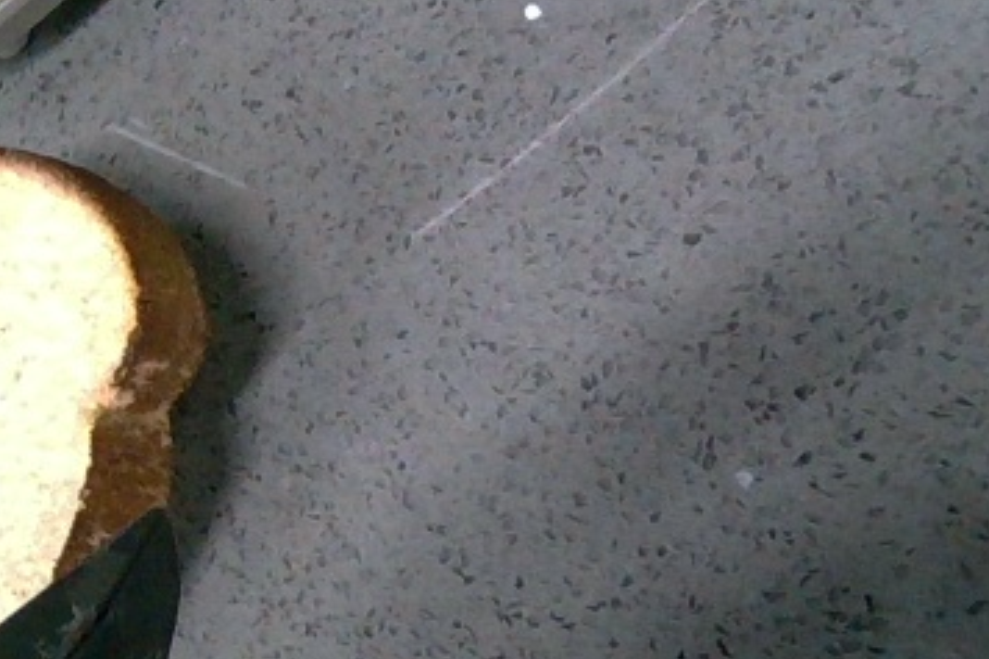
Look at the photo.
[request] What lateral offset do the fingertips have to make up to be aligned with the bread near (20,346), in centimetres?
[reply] 10.5 cm to the left
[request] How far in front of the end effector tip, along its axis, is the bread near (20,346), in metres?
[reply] 0.105 m
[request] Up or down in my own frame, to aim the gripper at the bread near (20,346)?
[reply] down
